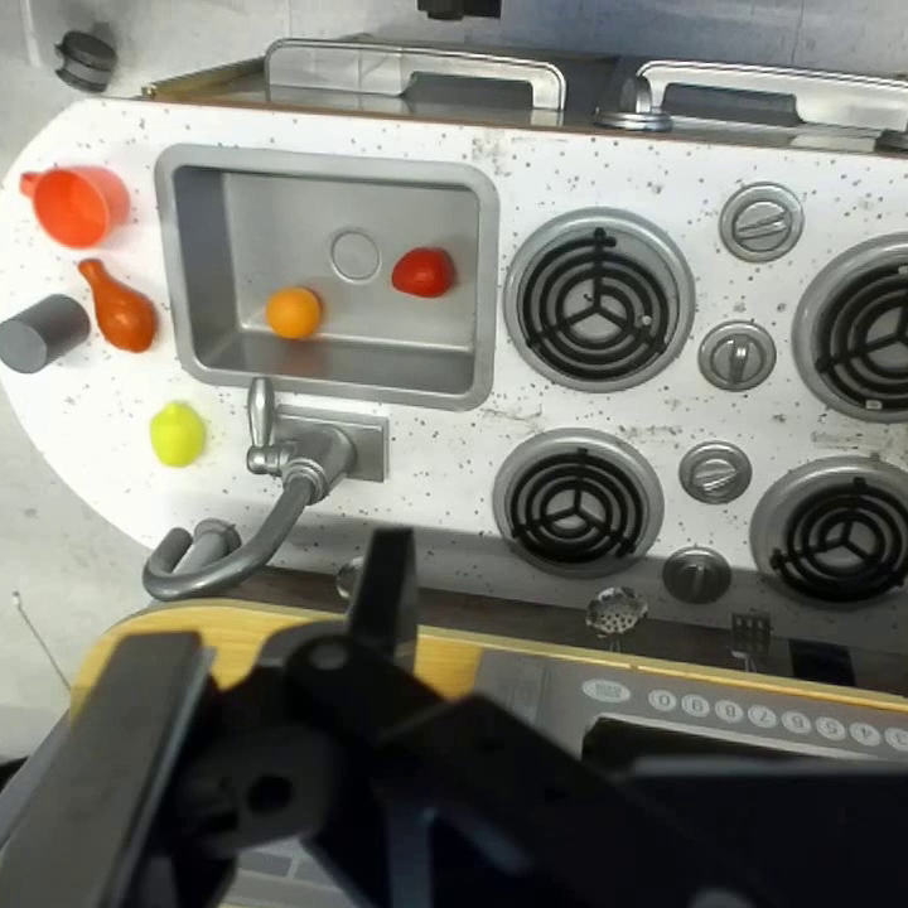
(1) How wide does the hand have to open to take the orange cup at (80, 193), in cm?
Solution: Close to 6.6 centimeters.
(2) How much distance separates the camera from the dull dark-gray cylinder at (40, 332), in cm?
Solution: The camera is 67.5 centimeters from the dull dark-gray cylinder at (40, 332).
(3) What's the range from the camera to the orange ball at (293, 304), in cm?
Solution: That's 72.3 centimeters.
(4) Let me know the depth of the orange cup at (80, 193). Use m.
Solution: 0.642 meters.
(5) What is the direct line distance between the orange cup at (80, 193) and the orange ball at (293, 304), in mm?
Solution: Somewhere around 164 millimeters.
